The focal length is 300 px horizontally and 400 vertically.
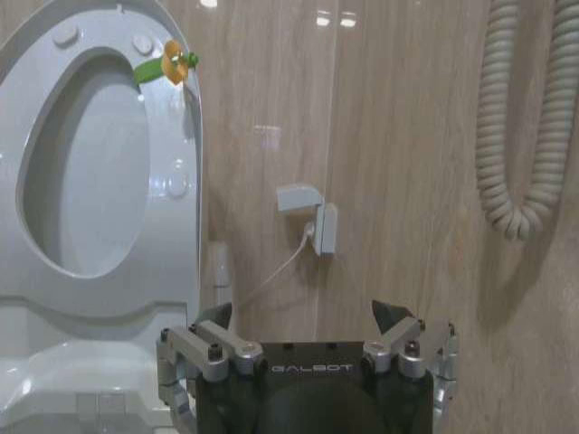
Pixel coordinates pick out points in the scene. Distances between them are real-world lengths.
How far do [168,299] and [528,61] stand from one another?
0.487 meters

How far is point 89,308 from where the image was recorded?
0.477 m

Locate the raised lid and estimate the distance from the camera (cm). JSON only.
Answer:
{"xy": [86, 172], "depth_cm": 53.3}

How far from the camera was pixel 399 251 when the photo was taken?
1.353 ft

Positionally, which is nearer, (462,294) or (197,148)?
(462,294)

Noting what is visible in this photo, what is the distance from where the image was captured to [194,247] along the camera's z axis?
17.78 inches

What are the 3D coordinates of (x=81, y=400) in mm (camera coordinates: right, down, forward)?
(-352, 219, 487)

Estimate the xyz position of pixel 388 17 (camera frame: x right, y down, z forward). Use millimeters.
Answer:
(165, -269, 501)

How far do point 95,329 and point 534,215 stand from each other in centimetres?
62.1

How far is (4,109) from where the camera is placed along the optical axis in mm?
488

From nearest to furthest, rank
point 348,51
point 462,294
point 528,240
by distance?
1. point 528,240
2. point 462,294
3. point 348,51

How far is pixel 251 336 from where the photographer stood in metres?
0.840

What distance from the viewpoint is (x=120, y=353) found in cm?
51.1

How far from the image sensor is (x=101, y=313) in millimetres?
481

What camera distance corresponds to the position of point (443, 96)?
332 millimetres

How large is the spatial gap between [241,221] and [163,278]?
36.7cm

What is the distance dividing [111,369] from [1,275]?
19.5 centimetres

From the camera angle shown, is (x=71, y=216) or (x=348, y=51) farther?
(x=348, y=51)
